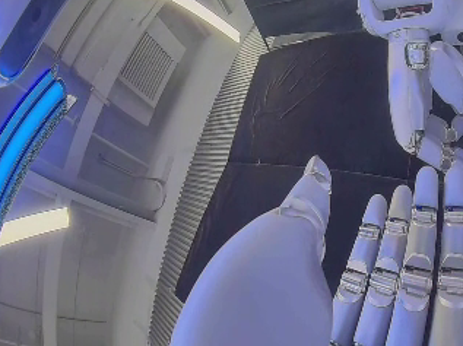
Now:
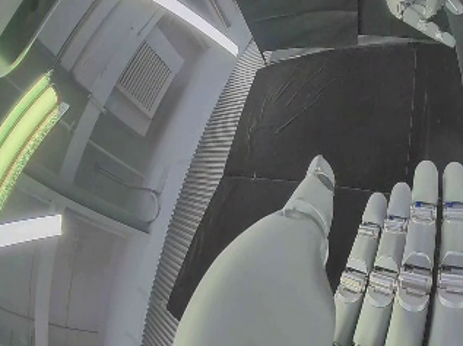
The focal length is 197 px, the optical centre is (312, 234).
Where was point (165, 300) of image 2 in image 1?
[173, 286]
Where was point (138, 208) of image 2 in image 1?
[143, 197]
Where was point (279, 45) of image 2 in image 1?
[281, 31]
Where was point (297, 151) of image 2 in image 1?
[300, 136]
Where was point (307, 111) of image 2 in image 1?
[310, 97]
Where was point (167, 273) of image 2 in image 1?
[174, 260]
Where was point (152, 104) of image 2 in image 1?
[155, 93]
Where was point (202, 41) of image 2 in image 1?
[203, 29]
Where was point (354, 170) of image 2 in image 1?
[357, 155]
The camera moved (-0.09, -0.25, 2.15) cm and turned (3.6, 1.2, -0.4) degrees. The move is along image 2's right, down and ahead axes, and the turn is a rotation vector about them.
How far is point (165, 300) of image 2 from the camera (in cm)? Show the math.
Match in image 1: (173, 286)
Lens distortion: too large to triangulate
Depth by eye ~ 126.4 cm
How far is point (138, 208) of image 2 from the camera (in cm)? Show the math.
Match in image 1: (143, 197)
Lens distortion: too large to triangulate
Depth by eye ~ 143.1 cm
